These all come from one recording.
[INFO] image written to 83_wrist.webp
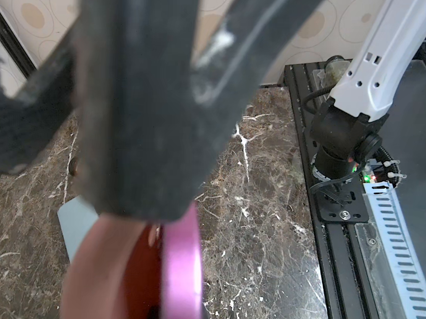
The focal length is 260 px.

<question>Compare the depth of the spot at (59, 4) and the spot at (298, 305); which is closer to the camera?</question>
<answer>spot at (298, 305)</answer>
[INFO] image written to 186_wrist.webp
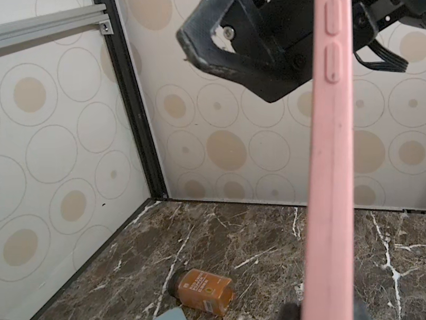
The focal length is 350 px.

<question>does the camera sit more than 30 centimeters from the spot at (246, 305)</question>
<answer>Yes.</answer>
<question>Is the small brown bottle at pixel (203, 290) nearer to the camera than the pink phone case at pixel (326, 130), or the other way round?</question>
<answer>pink phone case</answer>
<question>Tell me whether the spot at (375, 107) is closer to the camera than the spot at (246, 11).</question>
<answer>No.</answer>
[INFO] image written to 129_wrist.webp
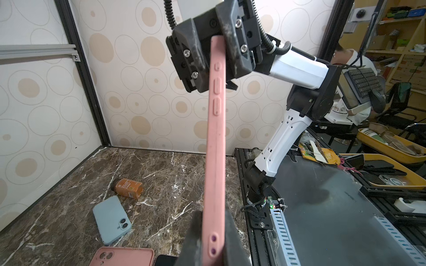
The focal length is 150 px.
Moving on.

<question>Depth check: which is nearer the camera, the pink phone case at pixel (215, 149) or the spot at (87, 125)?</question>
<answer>pink phone case at pixel (215, 149)</answer>
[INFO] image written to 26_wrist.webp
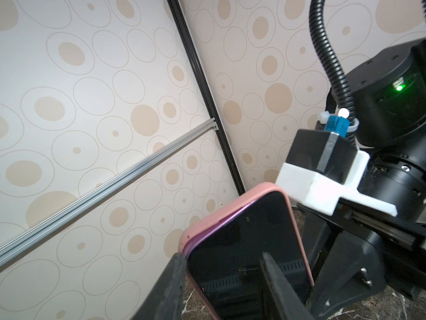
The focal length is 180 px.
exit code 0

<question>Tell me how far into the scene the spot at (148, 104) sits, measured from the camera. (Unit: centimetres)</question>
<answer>67.4</answer>
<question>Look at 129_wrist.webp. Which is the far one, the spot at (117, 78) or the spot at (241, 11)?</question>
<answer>spot at (117, 78)</answer>
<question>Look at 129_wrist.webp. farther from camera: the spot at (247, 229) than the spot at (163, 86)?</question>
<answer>No.</answer>
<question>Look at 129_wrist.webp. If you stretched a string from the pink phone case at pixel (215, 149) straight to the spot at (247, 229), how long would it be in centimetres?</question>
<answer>48.7</answer>
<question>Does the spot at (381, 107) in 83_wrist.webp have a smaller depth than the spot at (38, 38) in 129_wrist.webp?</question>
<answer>Yes.</answer>
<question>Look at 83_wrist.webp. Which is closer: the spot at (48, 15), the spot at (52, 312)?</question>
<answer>spot at (52, 312)</answer>
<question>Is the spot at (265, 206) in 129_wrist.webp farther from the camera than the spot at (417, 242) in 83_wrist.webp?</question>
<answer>Yes.</answer>
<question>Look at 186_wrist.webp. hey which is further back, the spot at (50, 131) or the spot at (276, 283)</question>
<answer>spot at (50, 131)</answer>
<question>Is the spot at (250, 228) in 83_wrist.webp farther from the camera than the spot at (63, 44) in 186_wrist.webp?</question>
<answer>No.</answer>
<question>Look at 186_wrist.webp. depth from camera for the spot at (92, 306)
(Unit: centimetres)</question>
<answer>73.3</answer>
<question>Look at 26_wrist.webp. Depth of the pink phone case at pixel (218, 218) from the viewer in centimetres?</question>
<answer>9.8</answer>
